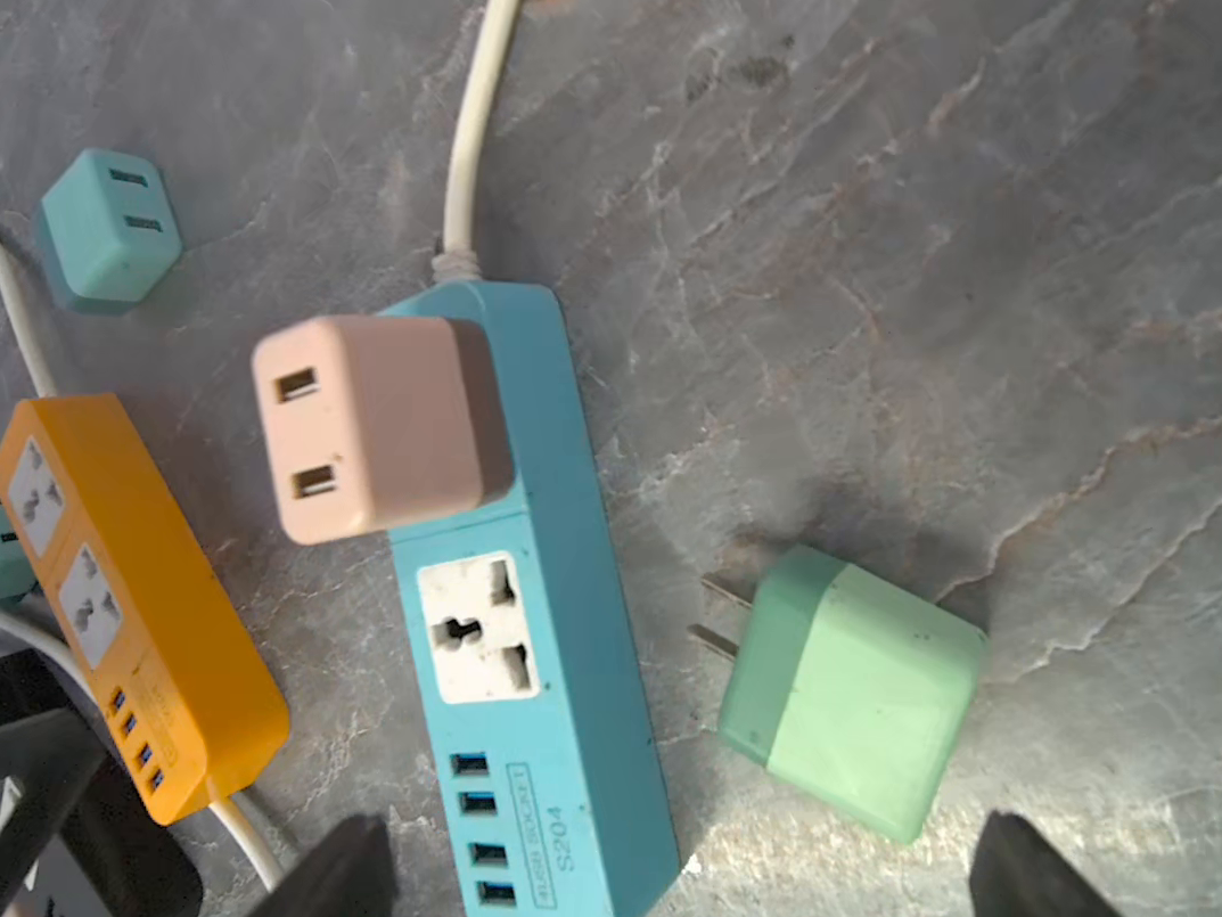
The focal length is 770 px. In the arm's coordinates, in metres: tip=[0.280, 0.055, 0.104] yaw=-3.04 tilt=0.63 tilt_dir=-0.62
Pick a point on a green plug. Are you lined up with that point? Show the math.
Green plug: pixel (851, 697)
Spot straight below the gripper: (829, 672)
Gap right in the image ≈ 0.005 m
Gap up in the image ≈ -0.004 m
Image right, in the arm's axes = (cos(yaw), sin(yaw)) = (cos(-3.04), sin(-3.04)) = (-0.995, -0.101)
Image up, in the arm's axes = (-sin(yaw), cos(yaw)) = (0.101, -0.995)
Move = gap right * image right + gap up * image up = 0.005 * (-0.995, -0.101) + (-0.004) * (0.101, -0.995) = (-0.005, 0.003) m
Target = tip + move = (0.280, 0.055) + (-0.005, 0.003) = (0.275, 0.058) m
Length of the move = sqrt((-0.005)^2 + 0.003^2) = 0.006 m
Lined up (within 0.02 m)? 0.006 < 0.02, so yes
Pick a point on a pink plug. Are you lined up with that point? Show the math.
Pink plug: pixel (380, 425)
Spot straight below the gripper: (829, 672)
Gap right in the image ≈ -0.078 m
Gap up in the image ≈ 0.046 m
Image right, in the arm's axes = (cos(yaw), sin(yaw)) = (cos(-3.04), sin(-3.04)) = (-0.995, -0.101)
Image up, in the arm's axes = (-sin(yaw), cos(yaw)) = (0.101, -0.995)
Move = gap right * image right + gap up * image up = -0.078 * (-0.995, -0.101) + 0.046 * (0.101, -0.995) = (0.082, -0.038) m
Target = tip + move = (0.280, 0.055) + (0.082, -0.038) = (0.362, 0.017) m
Length of the move = sqrt(0.082^2 + (-0.038)^2) = 0.090 m
Lined up (within 0.02 m)? 0.090 >= 0.02, so no
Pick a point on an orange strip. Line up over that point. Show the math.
Orange strip: pixel (132, 568)
Spot straight below the gripper: (829, 672)
Gap right in the image ≈ -0.258 m
Gap up in the image ≈ -0.012 m (as if seen from straight overhead; perspective puts the point's pixel above the landing spot)
Image right, in the arm's axes = (cos(yaw), sin(yaw)) = (cos(-3.04), sin(-3.04)) = (-0.995, -0.101)
Image up, in the arm's axes = (-sin(yaw), cos(yaw)) = (0.101, -0.995)
Move = gap right * image right + gap up * image up = -0.258 * (-0.995, -0.101) + (-0.012) * (0.101, -0.995) = (0.255, 0.038) m
Target = tip + move = (0.280, 0.055) + (0.255, 0.038) = (0.535, 0.093) m
Length of the move = sqrt(0.255^2 + 0.038^2) = 0.258 m
Lined up before moving (within 0.02 m)? 0.258 >= 0.02, so no
